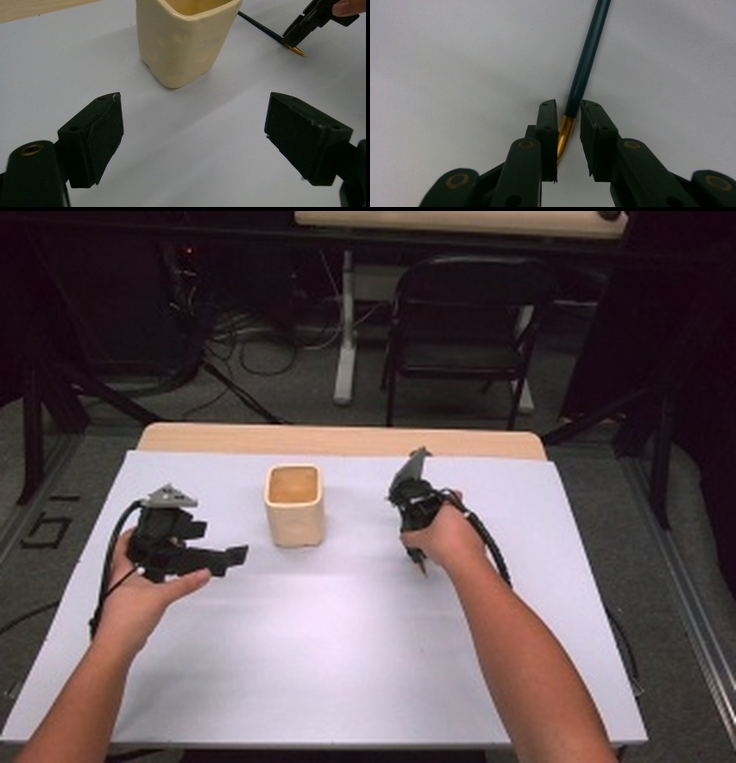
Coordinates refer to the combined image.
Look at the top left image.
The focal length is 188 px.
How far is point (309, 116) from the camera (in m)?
0.076
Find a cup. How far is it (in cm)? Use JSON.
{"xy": [185, 39], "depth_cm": 16.5}
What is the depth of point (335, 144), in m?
0.068
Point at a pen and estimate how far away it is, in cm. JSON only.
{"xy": [262, 28], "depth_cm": 33.0}
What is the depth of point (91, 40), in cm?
26.6
